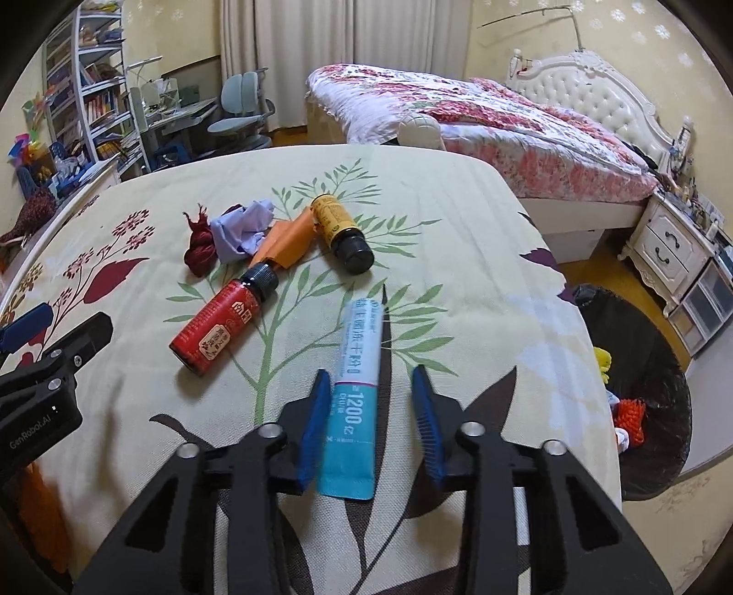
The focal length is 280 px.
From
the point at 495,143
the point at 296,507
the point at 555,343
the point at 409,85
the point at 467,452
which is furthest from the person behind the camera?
the point at 409,85

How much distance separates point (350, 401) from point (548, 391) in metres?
0.107

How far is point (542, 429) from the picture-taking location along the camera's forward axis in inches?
4.49

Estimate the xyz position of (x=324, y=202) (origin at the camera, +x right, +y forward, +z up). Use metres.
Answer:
(-0.032, 0.187, 0.074)

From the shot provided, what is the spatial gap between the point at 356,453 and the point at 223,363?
0.081 metres

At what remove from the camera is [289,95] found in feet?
6.725

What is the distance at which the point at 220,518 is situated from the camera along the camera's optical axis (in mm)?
81

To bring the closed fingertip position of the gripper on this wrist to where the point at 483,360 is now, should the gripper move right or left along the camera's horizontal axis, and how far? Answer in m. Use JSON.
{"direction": "right", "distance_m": 0.058}

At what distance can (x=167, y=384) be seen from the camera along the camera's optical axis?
119mm

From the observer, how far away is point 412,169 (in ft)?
0.934

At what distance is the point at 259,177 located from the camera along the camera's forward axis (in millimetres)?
271

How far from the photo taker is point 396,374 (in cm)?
13.2

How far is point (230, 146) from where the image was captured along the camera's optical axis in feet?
6.463

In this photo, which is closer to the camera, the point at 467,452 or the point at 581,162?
the point at 467,452

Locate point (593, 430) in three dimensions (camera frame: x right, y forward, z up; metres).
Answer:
(0.129, 0.112, -0.070)

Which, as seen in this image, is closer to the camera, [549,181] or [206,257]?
[206,257]

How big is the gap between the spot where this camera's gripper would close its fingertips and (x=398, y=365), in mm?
16

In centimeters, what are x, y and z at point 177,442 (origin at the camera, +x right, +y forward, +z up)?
(-9.3, 10.0, -6.5)

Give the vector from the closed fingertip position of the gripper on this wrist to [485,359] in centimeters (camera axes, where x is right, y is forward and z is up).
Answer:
(6.0, 1.0, 0.9)

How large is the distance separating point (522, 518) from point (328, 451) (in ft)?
0.305

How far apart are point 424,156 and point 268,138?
232.7 centimetres

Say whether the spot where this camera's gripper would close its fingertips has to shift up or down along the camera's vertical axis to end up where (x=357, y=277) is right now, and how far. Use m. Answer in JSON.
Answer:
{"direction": "up", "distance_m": 0.055}

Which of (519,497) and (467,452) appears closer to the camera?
(467,452)

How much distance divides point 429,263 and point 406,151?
22.5 centimetres

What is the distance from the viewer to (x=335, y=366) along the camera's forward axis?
133 mm

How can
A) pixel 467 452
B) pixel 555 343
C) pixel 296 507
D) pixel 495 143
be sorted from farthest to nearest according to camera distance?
pixel 495 143, pixel 555 343, pixel 296 507, pixel 467 452

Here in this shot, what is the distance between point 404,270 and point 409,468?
11.7cm
